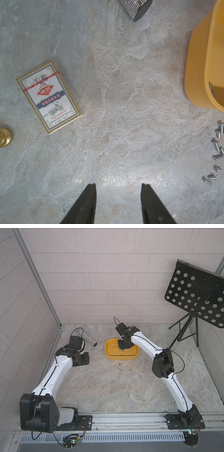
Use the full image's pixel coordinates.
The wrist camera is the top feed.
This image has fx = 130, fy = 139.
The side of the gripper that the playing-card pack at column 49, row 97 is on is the left.
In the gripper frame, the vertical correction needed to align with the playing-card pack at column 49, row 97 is 3 cm up.
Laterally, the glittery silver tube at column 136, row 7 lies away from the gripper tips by 2 cm to the right.
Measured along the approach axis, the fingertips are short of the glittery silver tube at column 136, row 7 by 16 cm.
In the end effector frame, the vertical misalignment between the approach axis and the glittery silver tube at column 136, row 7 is 14 cm up.
